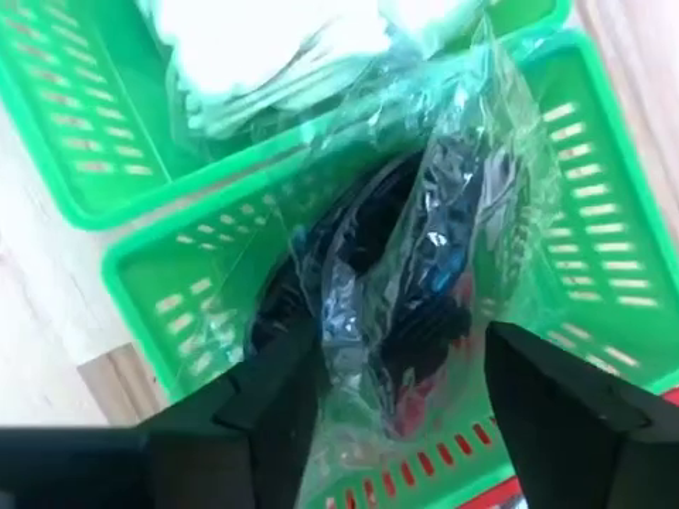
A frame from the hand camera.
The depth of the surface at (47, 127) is 125 millimetres.
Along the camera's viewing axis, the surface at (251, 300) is 180 millimetres out.
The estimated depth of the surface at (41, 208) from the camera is 177 millimetres.
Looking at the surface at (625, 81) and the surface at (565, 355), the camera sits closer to the surface at (565, 355).
